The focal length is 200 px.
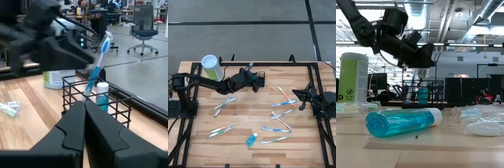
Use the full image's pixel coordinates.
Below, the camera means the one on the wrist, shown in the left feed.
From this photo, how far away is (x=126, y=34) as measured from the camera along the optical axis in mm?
5782

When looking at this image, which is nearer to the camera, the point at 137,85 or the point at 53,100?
the point at 53,100

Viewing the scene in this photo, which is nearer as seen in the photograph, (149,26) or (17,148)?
(17,148)

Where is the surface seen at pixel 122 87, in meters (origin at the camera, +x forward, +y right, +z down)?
(2.882, 0.529, 0.039)

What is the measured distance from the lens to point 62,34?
14.66 inches

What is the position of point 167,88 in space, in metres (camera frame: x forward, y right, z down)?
(2.831, 1.113, 0.054)

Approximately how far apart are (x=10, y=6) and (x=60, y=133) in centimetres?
33.9

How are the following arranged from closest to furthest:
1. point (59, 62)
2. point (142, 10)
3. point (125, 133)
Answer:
point (125, 133), point (59, 62), point (142, 10)

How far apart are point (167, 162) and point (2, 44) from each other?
39.4cm

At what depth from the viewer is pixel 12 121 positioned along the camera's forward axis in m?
0.458

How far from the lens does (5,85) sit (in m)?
0.667

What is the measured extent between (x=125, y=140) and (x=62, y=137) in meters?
0.020

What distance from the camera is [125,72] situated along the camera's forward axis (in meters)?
3.437

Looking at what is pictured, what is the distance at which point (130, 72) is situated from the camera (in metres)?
3.434

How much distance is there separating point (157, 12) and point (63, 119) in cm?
629.5

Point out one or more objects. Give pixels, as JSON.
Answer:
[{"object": "blue-bristled toothbrush", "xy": [98, 58]}]

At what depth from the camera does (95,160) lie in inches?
3.16

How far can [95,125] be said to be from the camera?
7.8cm
